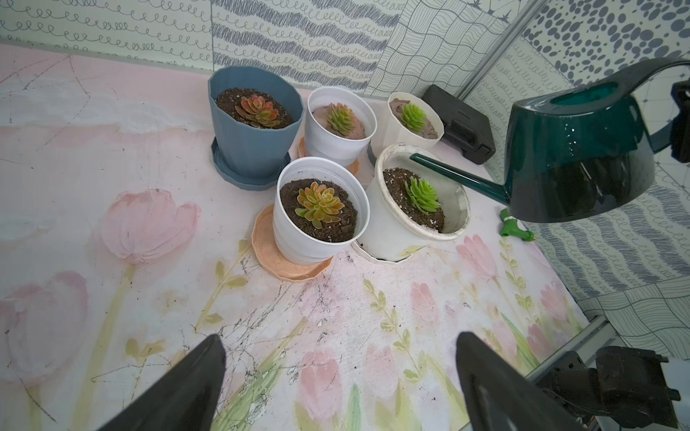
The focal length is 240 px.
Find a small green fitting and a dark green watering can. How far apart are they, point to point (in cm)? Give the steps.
Small green fitting: pixel (511, 231), depth ~ 62.3 cm
Dark green watering can: pixel (580, 146), depth ~ 28.9 cm
Difference in the image plane ~ 19.7 cm
Depth difference = 62.3 - 28.9 = 33.4 cm
Straight-line distance = sqrt(difference in the image plane**2 + depth difference**2) = sqrt(19.7**2 + 33.4**2) = 38.8 cm
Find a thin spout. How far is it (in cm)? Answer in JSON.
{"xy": [490, 189], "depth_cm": 37.8}
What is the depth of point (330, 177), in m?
0.371
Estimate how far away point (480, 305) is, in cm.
48.4
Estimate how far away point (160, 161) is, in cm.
38.5
